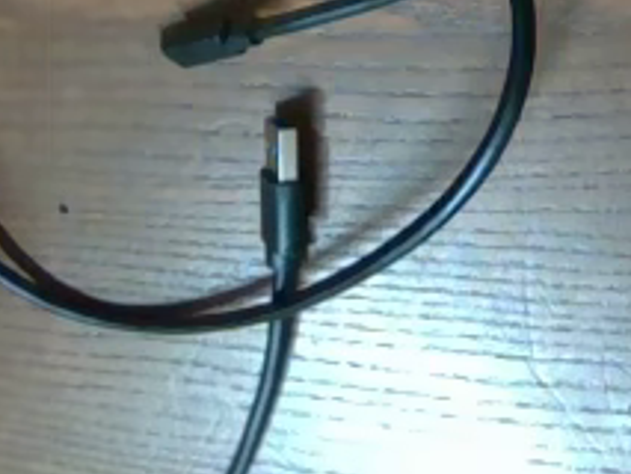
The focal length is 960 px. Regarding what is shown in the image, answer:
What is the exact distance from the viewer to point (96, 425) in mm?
271

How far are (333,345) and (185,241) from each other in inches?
1.76

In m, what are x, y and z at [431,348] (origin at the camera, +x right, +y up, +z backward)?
(0.028, -0.026, -0.233)

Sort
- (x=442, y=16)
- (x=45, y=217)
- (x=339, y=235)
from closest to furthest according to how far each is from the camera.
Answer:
1. (x=442, y=16)
2. (x=339, y=235)
3. (x=45, y=217)

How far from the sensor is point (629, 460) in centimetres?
22.8

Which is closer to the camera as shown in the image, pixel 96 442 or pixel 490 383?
pixel 490 383

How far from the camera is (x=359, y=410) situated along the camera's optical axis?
0.245m

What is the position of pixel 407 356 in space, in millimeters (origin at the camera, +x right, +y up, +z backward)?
(22, -28, -236)

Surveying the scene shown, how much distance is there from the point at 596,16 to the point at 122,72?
0.112 m

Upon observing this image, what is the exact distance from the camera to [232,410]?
0.839 feet

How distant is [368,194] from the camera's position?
22.4 cm

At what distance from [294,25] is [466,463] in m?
0.114

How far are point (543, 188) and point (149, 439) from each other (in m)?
0.128

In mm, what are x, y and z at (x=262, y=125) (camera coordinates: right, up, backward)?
(-12, 27, -226)

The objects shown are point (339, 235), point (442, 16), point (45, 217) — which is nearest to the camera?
point (442, 16)

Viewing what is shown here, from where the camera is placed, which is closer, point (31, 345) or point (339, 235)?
point (339, 235)

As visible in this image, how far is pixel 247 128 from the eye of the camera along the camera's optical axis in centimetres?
22.7

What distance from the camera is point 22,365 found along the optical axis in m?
0.271

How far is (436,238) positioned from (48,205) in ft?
0.333

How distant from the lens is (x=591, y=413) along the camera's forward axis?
226 millimetres

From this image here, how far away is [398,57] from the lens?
0.211 meters

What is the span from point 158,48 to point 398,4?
0.060m

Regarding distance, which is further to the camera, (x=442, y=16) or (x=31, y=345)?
(x=31, y=345)
